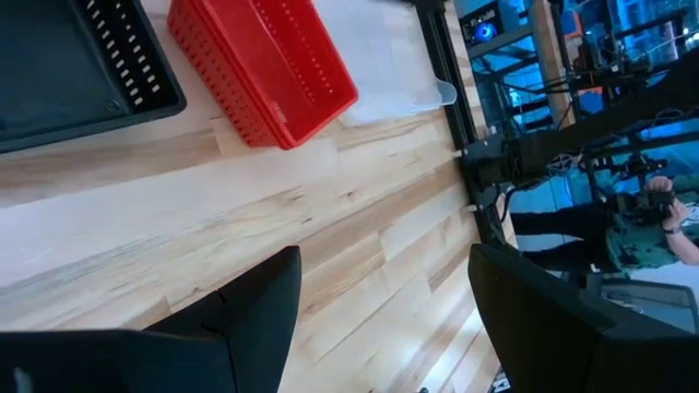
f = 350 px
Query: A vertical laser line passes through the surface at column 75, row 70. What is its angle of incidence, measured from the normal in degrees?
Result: Around 3 degrees.
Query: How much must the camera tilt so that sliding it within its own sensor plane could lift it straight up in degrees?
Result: Around 42 degrees.
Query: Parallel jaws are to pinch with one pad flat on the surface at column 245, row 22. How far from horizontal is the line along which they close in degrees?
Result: Around 77 degrees.
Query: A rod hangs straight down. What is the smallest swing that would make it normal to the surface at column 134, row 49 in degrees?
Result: Around 72 degrees.
